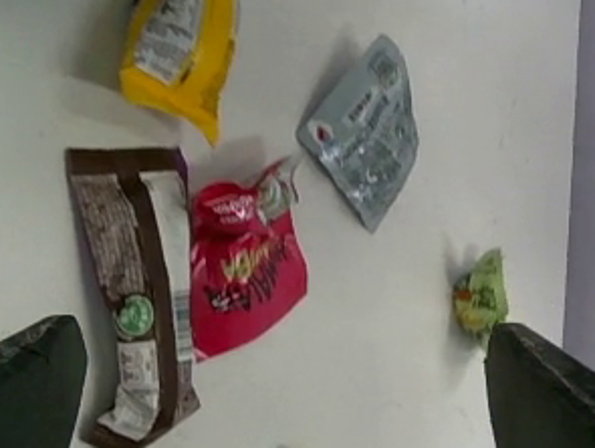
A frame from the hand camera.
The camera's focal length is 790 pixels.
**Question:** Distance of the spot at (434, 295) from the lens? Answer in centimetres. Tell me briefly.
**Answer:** Approximately 58.6 cm.

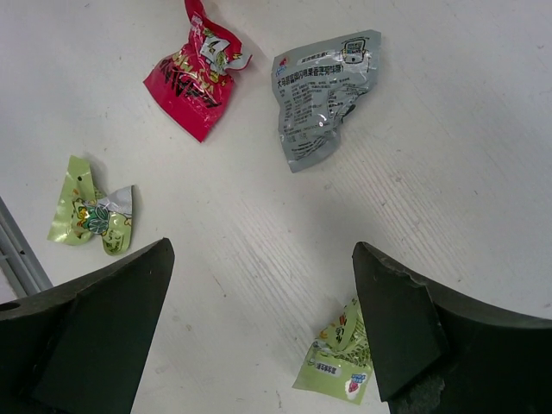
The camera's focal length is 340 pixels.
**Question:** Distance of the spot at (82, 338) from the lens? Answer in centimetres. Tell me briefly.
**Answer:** Approximately 8.2 cm.

